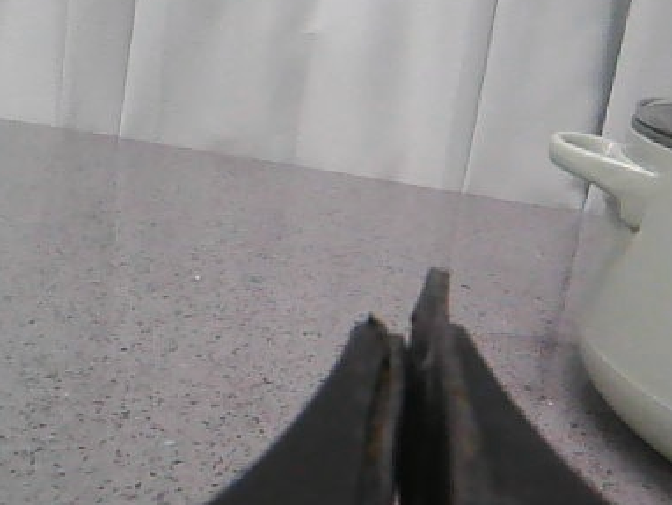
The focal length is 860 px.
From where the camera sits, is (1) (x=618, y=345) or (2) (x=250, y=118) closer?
(1) (x=618, y=345)

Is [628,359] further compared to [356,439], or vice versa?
[628,359]

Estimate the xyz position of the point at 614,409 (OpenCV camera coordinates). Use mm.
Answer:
(119, 67, 366)

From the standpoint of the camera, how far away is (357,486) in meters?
0.080

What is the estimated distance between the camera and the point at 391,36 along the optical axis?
751 mm

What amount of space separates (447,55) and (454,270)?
0.260 meters

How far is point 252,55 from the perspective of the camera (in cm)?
76.5

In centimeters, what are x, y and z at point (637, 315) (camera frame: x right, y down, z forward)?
(12.3, 2.6, 34.5)

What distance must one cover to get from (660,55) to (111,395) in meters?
0.573

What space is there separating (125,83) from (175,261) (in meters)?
0.318

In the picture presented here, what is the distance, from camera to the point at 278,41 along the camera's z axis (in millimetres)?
760

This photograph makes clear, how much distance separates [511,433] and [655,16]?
714 mm

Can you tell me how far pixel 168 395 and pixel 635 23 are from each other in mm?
545

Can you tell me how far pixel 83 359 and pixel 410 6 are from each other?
0.471m

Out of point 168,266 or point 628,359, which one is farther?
point 168,266

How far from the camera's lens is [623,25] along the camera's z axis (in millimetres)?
736

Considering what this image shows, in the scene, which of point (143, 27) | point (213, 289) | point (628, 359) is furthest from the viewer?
point (143, 27)

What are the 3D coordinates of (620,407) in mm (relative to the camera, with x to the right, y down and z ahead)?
(119, 65, 359)

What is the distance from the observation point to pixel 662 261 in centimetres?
33.5

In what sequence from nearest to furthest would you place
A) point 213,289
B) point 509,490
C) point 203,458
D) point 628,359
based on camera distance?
point 509,490 < point 203,458 < point 628,359 < point 213,289

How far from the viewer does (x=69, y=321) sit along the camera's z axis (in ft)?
1.387

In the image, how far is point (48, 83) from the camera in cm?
78.6

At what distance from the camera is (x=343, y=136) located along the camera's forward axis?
78.7cm
